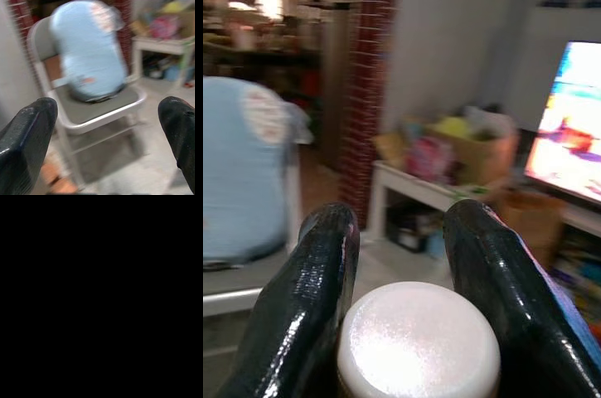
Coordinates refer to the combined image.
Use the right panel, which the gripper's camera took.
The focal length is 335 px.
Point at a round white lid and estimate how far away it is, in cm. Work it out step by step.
Location: (418, 345)
Edge pixels: (340, 339), (495, 339)
Size in the image = 495 - 340 = 155 px
Real size ≈ 2.9 cm
Distance from the camera = focal length × real size / size in the image = 335 × 2.9 / 155 = 6.3 cm
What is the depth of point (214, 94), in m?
0.829
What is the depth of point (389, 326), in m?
0.062
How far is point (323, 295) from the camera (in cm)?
6.0
